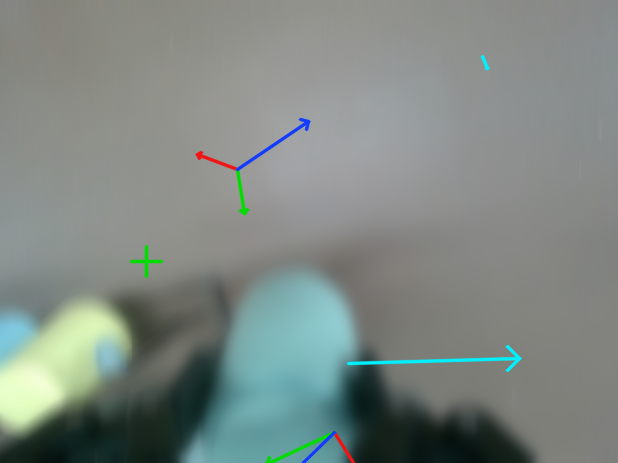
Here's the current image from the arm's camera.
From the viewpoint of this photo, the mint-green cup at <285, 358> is 0.13 meters away.
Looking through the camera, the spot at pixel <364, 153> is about 0.39 meters away.
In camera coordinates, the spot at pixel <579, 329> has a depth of 0.40 meters.
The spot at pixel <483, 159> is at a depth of 0.39 meters.
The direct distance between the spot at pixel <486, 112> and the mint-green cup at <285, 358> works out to 0.36 meters.
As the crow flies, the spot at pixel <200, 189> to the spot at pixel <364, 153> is 0.18 meters.
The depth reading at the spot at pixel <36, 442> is 0.10 meters.
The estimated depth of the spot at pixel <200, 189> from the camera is 0.40 meters.
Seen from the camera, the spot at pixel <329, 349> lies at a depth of 0.14 meters.
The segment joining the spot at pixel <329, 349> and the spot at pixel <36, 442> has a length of 0.09 meters.
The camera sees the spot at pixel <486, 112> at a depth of 0.38 meters.
